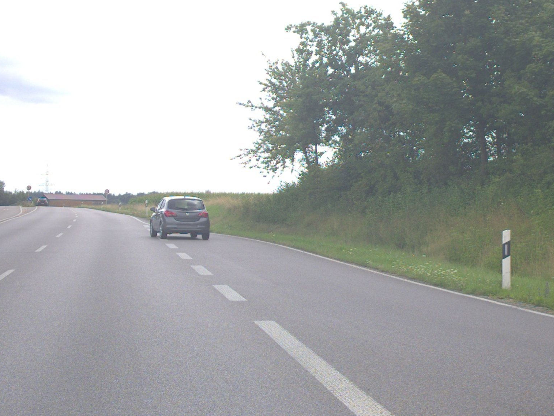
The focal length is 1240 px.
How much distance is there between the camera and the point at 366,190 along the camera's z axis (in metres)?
51.0

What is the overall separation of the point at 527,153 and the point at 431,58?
4.50m

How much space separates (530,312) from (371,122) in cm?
3563

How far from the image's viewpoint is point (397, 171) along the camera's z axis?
1965 inches

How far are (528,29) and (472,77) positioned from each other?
2410 mm

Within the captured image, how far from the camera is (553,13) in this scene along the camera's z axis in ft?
135

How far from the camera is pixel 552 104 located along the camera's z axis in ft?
126

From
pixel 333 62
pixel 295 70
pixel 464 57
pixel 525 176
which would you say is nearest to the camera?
pixel 525 176

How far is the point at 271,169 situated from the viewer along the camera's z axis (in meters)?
60.4

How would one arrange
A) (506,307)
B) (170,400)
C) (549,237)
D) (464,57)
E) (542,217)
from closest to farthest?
(170,400) < (506,307) < (549,237) < (542,217) < (464,57)

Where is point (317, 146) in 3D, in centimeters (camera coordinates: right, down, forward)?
(183, -280, 5656)

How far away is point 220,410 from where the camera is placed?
879cm

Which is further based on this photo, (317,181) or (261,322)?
(317,181)

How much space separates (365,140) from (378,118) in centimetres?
213

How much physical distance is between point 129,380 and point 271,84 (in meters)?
50.4

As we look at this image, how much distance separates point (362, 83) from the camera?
51603 mm

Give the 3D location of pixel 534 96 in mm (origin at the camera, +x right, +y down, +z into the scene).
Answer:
(7939, -3403, 38017)

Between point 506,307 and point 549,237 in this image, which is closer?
point 506,307

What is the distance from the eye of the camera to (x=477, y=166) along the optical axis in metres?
44.2

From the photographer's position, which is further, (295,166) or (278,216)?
(295,166)

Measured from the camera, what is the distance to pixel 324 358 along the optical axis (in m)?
11.5

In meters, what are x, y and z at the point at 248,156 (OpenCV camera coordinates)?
(-1.42, -2.54, 61.33)

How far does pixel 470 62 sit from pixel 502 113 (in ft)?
6.61
